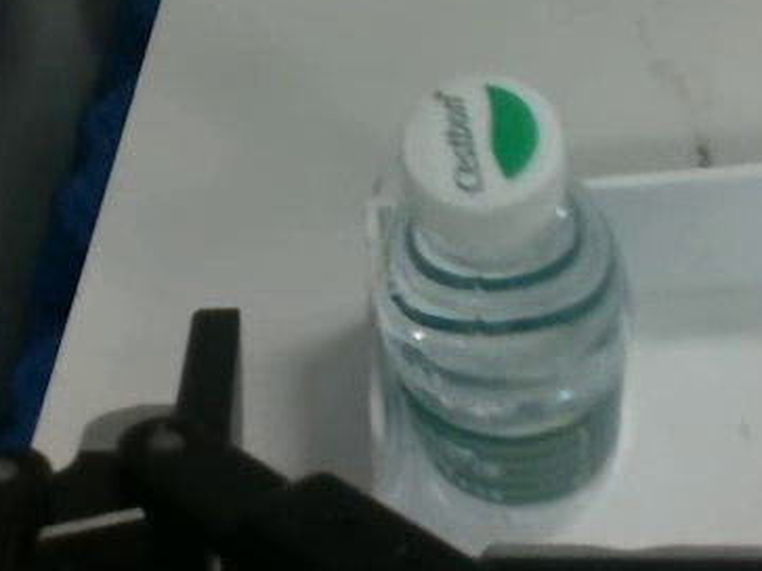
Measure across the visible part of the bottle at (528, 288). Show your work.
Physical size ≈ 5.9 cm
Endpoints: (372, 293), (626, 286)
Size in pixels = √((626 - 372)² + (293 - 286)²) = 254 px
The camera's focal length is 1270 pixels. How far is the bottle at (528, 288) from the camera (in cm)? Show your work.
Depth = focal length × physical size / size in pixels = 1270 × 5.9 / 254 = 29.5 cm
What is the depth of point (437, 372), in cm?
29.8
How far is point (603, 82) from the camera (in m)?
0.468
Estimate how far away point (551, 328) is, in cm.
28.7
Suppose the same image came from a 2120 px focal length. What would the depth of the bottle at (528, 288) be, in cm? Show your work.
Depth = focal length × physical size / size in pixels = 2120 × 5.9 / 254 = 49.2 cm
